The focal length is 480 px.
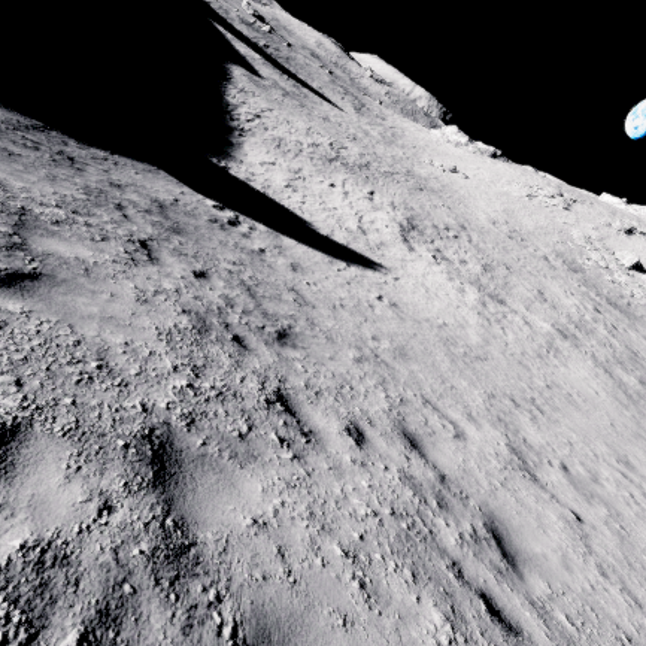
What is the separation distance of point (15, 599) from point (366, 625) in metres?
2.12

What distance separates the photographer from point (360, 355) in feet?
30.9

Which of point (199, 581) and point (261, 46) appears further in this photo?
point (261, 46)

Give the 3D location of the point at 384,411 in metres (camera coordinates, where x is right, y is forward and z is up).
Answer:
(0.93, 7.33, -1.33)

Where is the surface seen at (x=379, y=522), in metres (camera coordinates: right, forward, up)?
(0.52, 4.46, -1.83)

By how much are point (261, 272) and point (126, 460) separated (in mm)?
8276

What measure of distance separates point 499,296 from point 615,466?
44.5ft

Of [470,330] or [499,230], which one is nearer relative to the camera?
[470,330]

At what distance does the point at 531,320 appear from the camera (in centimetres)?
2221

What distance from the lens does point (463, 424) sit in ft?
29.1

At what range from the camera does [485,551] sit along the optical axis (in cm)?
510

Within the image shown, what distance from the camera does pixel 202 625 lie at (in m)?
2.56

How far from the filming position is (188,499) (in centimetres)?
335

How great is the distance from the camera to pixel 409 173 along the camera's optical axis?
4410cm

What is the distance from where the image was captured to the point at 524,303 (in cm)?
2446

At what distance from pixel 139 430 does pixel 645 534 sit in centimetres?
862

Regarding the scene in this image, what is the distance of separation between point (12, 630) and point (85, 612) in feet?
1.04

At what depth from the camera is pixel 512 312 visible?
21.9 m

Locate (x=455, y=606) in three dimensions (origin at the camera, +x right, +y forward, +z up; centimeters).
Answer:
(107, 396, -228)

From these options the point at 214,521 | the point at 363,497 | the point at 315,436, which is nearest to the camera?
the point at 214,521

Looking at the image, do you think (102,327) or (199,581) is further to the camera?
(102,327)

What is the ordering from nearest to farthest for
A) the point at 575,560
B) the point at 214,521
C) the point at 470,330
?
1. the point at 214,521
2. the point at 575,560
3. the point at 470,330

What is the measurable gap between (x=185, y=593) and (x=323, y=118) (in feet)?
161
